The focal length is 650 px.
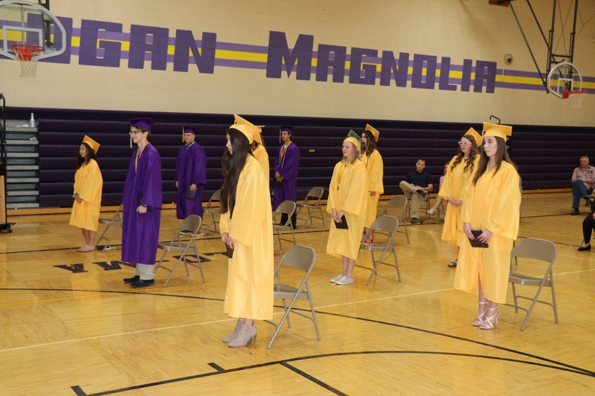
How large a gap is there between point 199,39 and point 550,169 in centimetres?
1188

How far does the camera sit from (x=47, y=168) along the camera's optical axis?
12648 mm

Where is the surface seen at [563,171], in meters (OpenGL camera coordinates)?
(8.35, 0.84, -20.38)

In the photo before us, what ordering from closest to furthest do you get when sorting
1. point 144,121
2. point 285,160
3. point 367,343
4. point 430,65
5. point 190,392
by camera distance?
point 190,392 < point 367,343 < point 144,121 < point 285,160 < point 430,65

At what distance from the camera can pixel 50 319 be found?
6004 mm

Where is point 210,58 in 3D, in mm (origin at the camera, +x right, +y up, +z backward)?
(-1893, 3055, -14172)

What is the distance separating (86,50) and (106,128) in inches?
62.5

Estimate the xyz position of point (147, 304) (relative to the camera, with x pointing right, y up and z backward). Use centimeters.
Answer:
(-154, -109, -665)

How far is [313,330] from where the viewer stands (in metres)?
5.89

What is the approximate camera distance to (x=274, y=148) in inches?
602

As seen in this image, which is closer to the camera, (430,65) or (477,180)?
(477,180)

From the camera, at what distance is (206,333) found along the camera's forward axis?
571 cm

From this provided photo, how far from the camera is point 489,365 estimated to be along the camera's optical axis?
5.09 metres

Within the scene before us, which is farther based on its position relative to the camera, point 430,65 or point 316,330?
point 430,65

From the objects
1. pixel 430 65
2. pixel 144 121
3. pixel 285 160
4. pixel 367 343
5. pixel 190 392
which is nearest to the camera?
pixel 190 392

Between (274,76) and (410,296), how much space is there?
890cm

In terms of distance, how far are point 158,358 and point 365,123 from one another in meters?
12.1

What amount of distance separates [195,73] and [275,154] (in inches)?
107

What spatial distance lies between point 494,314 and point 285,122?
388 inches

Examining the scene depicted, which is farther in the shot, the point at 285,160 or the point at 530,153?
the point at 530,153

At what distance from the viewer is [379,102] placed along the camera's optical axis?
1686 centimetres

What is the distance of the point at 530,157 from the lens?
19484 millimetres

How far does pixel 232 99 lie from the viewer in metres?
14.6
